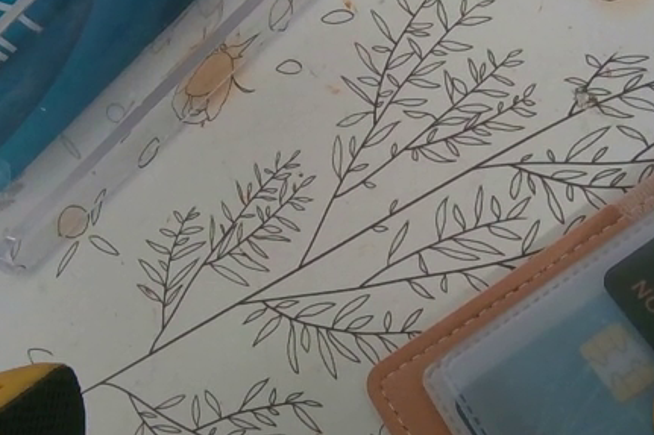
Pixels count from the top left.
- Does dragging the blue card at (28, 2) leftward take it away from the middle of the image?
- yes
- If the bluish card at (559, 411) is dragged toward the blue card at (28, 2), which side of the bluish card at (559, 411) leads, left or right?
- left
